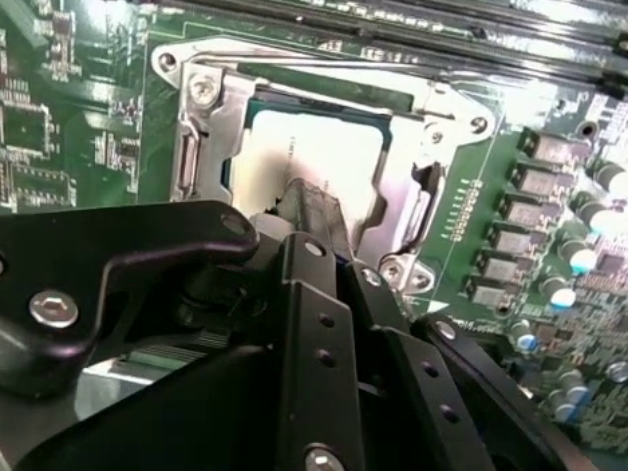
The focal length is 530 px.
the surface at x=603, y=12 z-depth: 14.7 cm
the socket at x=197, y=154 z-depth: 16.2 cm
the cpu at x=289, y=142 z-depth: 15.8 cm
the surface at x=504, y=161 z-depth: 16.8 cm
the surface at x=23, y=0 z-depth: 14.8 cm
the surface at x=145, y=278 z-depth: 9.2 cm
